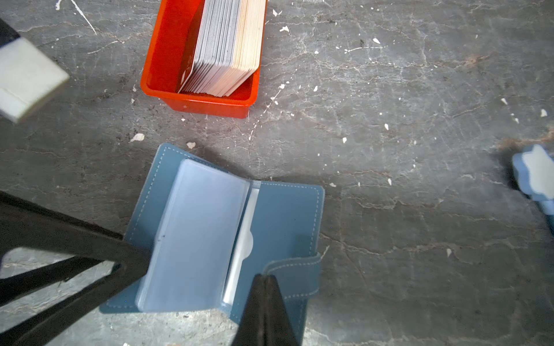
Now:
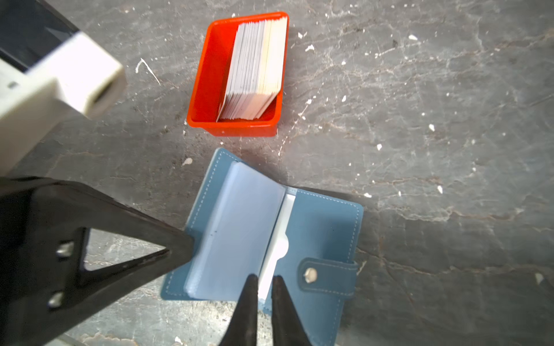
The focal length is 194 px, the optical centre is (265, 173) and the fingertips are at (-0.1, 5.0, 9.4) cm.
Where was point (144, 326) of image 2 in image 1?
[79, 338]
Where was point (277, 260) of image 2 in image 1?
[242, 261]
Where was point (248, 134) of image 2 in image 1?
[215, 113]
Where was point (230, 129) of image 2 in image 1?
[194, 104]
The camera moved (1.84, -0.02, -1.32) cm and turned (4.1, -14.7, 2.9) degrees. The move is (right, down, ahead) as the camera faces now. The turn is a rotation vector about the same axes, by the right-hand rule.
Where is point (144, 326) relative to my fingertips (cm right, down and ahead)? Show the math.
Match in image 1: (79, 338)
Lens distortion: small, but non-square pixels can throw off triangulation
Depth by eye ≈ 18.7 cm
Right of the camera ≈ -11.6 cm
Down from the camera ≈ 13.9 cm
Offset = (right, down, depth) − fingertips = (-11.6, 13.9, 18.7) − (-0.1, 5.0, 9.4) = (-11.5, 8.9, 9.3) cm
Between the fingers? no
